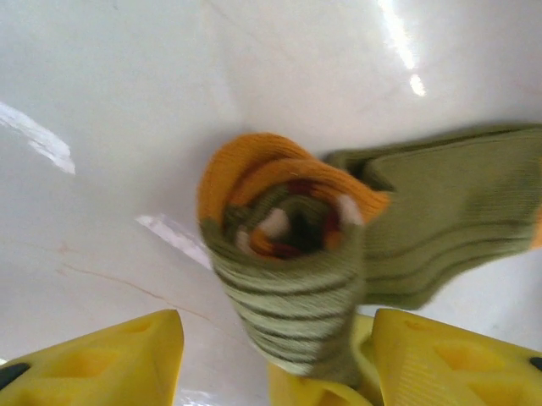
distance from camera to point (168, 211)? Approximately 11.5 centimeters.
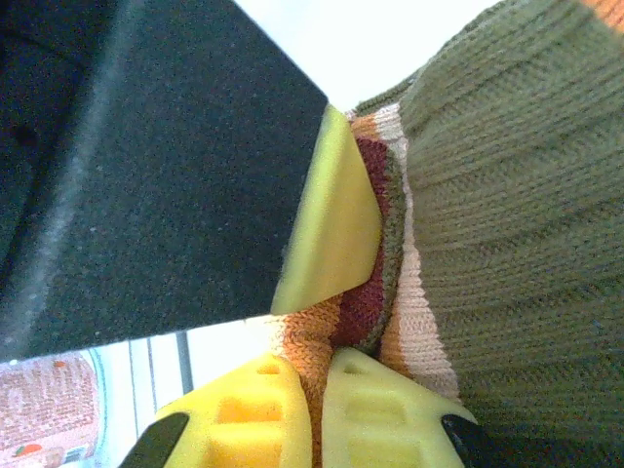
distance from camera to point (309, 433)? Approximately 5.9 centimeters.
